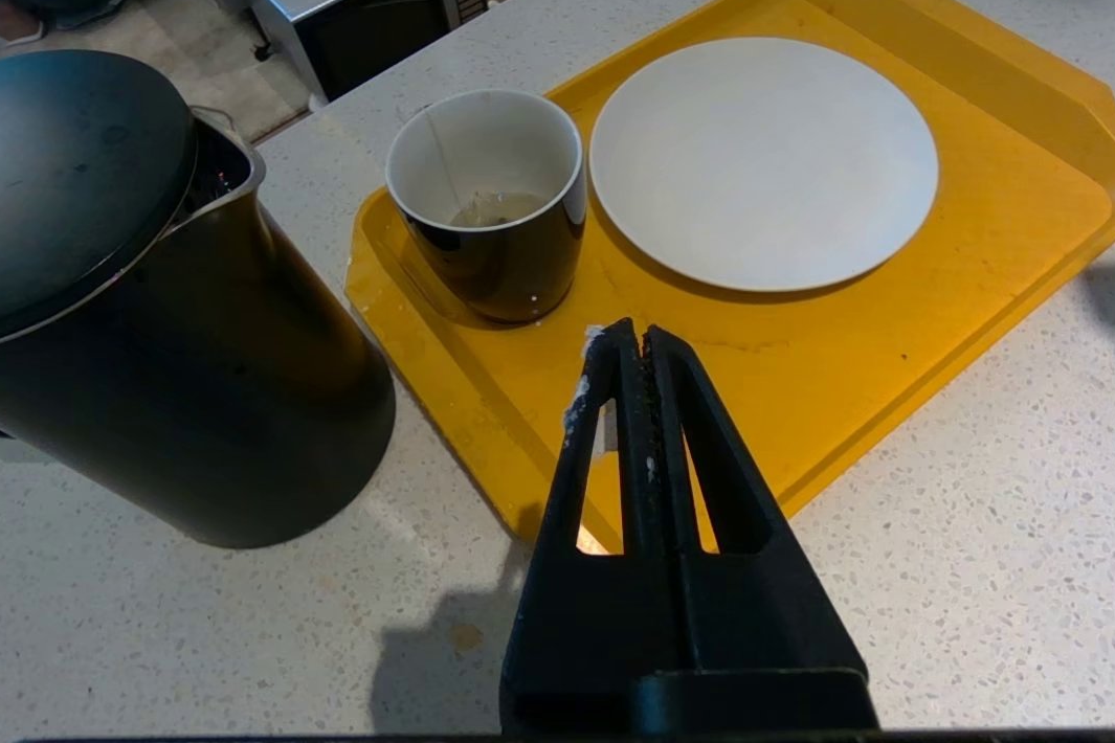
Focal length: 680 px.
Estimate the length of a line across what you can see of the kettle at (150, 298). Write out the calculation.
True size: about 17.3 cm
Edge pixels: (150, 68), (150, 511)
Size in the image = 511 - 68 = 443 px
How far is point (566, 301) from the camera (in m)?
0.38
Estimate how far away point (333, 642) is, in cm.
29.8
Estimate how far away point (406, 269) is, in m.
0.39
